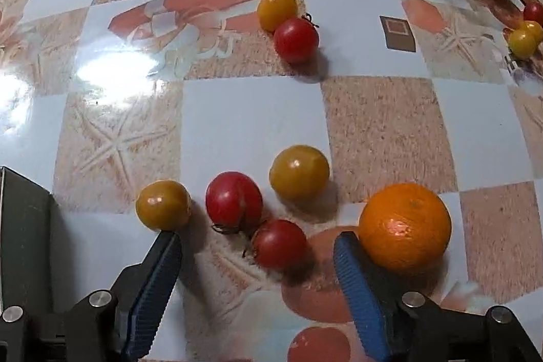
To decrease the gap between the red cherry tomato @ (280, 244) and the large orange @ (405, 227) by moving only the red cherry tomato @ (280, 244), do I sweep it left or right in the image? Answer: right
Working left-to-right across the frame, which of the large orange @ (405, 227) and the red cherry tomato @ (280, 244) gets handled last, the large orange @ (405, 227) or the red cherry tomato @ (280, 244)? Answer: the large orange
To group a napkin with the dark-walled box @ (25, 215), which side of the photo, left or right, should it be placed on? Answer: left
